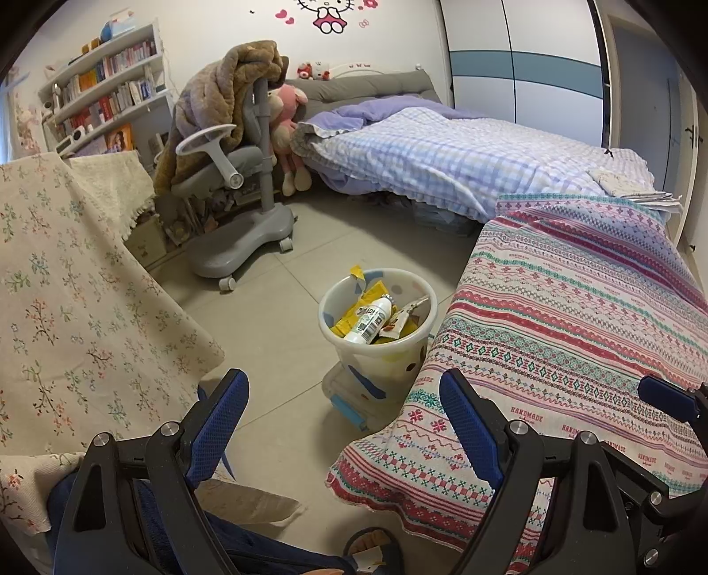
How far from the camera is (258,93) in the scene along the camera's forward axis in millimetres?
954

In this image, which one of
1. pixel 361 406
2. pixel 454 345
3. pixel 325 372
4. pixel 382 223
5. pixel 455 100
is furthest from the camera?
pixel 455 100

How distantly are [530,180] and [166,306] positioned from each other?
0.931 m

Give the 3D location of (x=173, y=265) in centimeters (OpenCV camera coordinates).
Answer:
(-92.0, -19.1, 128.7)

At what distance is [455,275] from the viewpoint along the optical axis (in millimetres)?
930

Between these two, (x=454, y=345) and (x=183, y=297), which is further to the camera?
(x=183, y=297)

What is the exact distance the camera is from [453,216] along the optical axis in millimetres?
1064

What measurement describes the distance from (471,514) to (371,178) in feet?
3.814

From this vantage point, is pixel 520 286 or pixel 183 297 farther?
pixel 183 297

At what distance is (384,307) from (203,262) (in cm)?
86.6

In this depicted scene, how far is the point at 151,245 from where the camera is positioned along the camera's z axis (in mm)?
1318

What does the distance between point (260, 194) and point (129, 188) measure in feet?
2.112

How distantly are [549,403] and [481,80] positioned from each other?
9.327 feet

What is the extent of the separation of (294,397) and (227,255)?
643 mm

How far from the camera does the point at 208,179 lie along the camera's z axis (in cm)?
88.0

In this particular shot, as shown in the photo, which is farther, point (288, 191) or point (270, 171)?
point (288, 191)

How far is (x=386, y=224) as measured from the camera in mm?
1259

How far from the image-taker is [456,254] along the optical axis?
1.016 metres

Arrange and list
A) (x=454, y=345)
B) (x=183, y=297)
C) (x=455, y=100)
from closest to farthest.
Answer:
(x=454, y=345)
(x=183, y=297)
(x=455, y=100)

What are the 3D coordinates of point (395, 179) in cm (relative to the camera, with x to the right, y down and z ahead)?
(18.4, -44.9, 95.5)

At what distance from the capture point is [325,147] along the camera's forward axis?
1.210m

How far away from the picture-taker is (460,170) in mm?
712

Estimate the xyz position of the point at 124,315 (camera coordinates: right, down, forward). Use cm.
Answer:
(-43.2, 2.8, 42.0)
